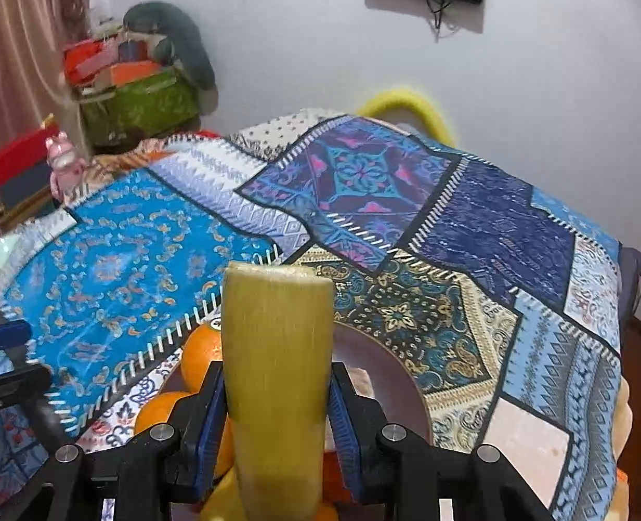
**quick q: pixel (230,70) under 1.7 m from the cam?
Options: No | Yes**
Yes

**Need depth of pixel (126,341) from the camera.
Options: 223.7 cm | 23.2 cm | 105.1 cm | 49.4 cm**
23.2 cm

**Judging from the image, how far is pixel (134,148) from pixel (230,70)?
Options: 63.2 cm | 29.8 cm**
63.2 cm

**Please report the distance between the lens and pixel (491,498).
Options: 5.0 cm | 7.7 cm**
5.0 cm

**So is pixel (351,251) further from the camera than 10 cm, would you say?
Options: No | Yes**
Yes

